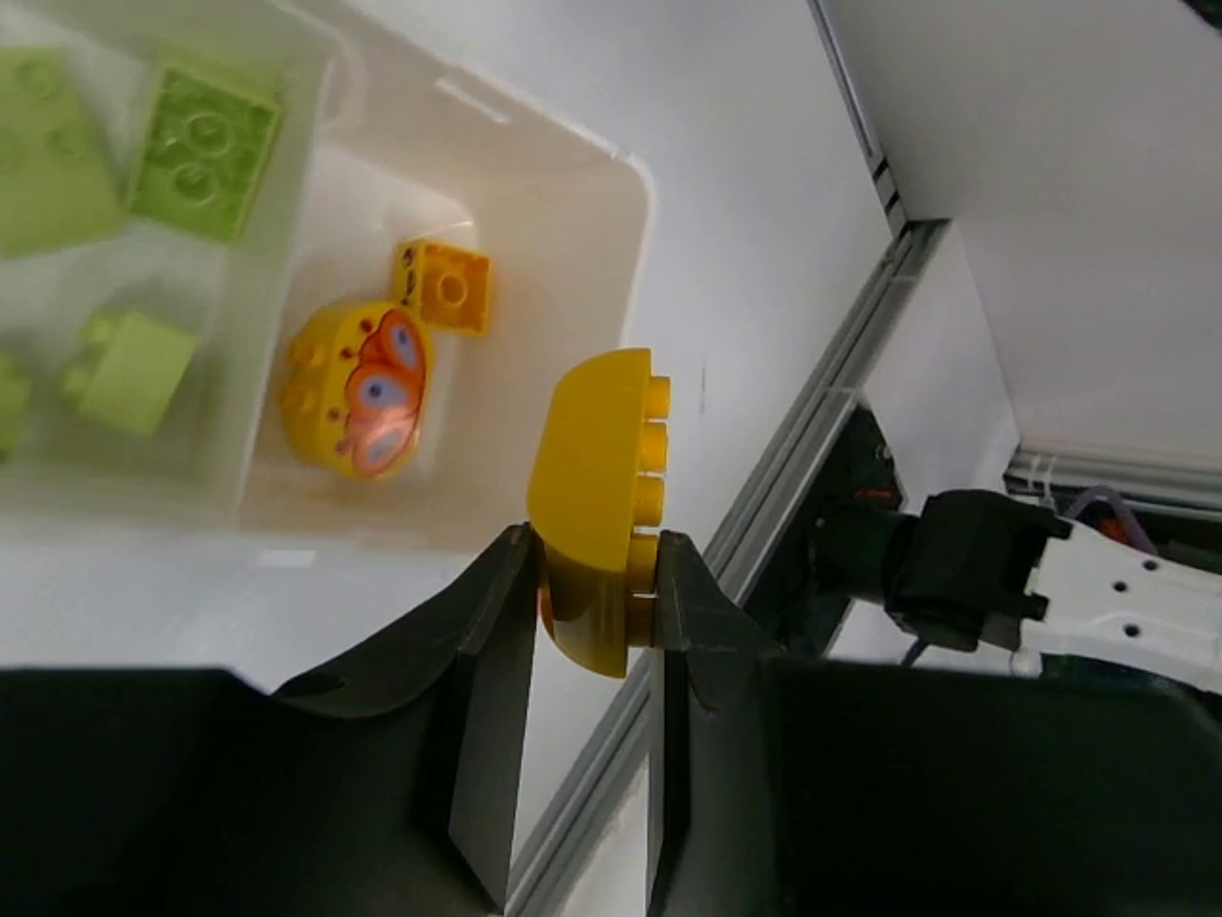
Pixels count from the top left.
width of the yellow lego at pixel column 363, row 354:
46 millimetres
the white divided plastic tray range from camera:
268 millimetres
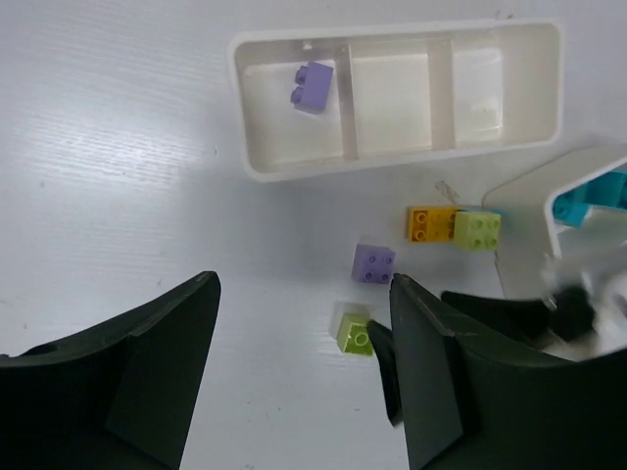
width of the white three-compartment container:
96 millimetres
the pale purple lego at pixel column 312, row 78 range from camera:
286 millimetres
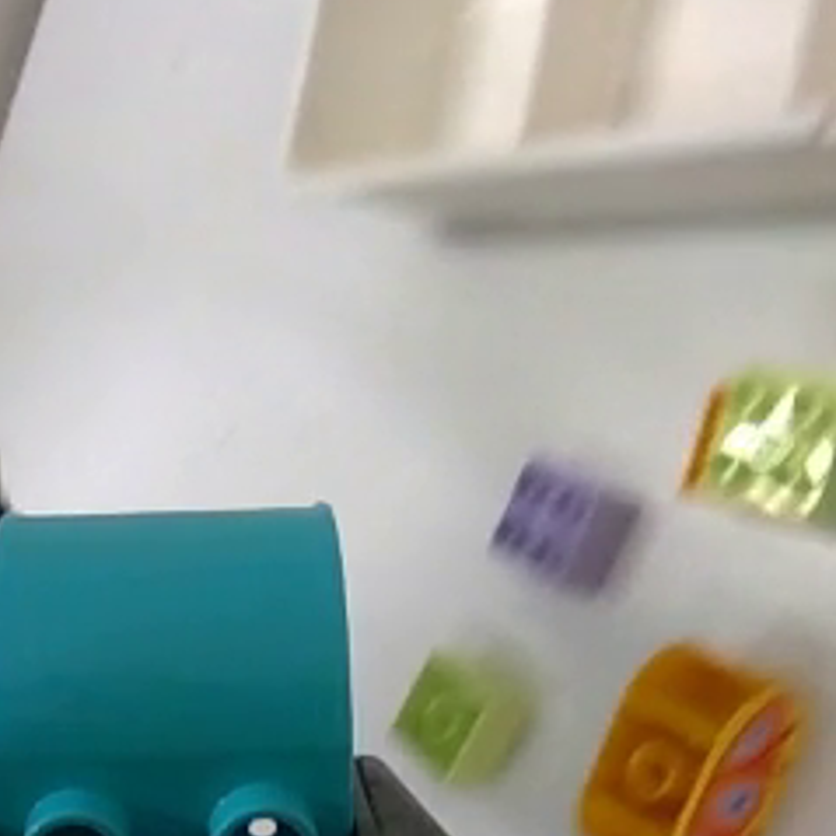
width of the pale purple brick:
37 millimetres
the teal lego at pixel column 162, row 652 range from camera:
117 millimetres
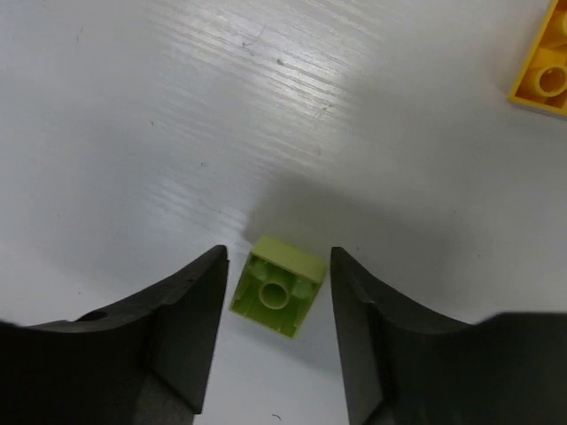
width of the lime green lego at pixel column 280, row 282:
30 millimetres
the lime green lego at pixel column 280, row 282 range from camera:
134 millimetres
